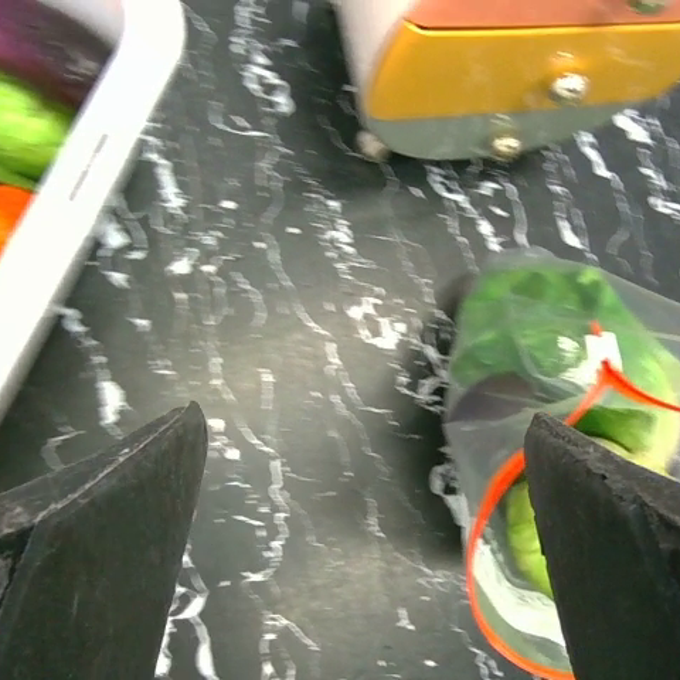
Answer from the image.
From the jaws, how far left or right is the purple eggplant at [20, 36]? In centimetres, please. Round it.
Around 18 centimetres to the left.

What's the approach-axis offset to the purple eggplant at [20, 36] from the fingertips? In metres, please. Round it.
Looks like 0.23 metres.

